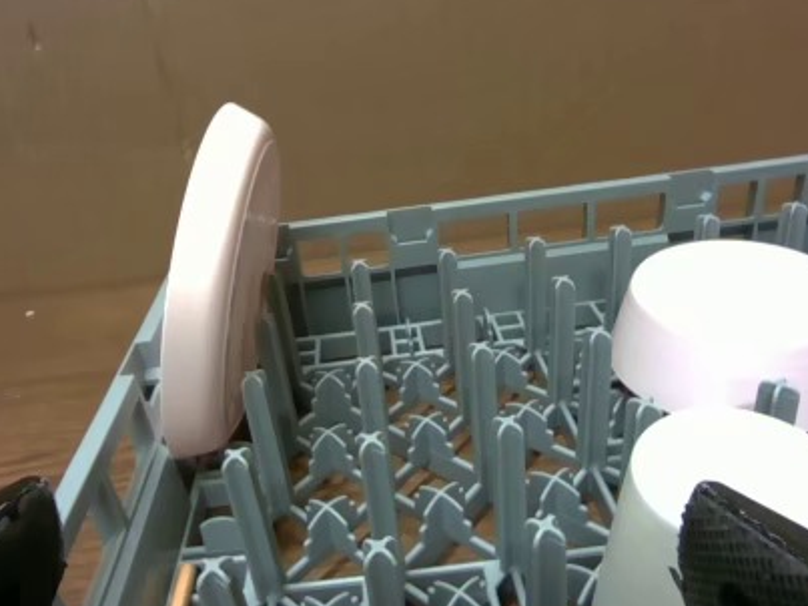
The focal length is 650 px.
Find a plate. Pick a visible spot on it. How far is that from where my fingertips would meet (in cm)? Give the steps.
Where the fingertips would meet: at (366, 519), depth ≈ 9.5 cm
Plate: at (221, 283), depth ≈ 26.2 cm
Ahead = object depth - fingertip depth = 26.2 - 9.5 = 16.7 cm
Right of the fingertips ≈ -5.8 cm
Down from the fingertips ≈ -3.3 cm
Total distance = √(ahead² + right² + down²) = √(16.7² + (-5.8)² + (-3.3)²) = 18.0 cm
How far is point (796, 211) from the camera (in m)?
0.420
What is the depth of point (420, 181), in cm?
59.9
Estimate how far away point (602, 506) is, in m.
0.305
